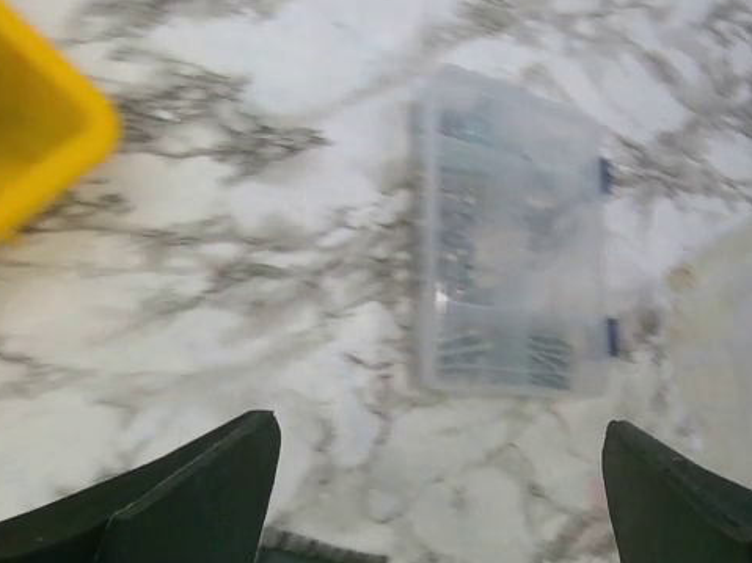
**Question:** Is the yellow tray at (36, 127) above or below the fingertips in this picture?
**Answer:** above

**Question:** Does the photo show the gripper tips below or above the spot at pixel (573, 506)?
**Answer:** above

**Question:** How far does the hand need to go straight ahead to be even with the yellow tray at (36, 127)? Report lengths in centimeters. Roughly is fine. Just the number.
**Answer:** 18

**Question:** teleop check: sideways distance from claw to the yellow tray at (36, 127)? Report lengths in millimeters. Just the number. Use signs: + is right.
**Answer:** -188

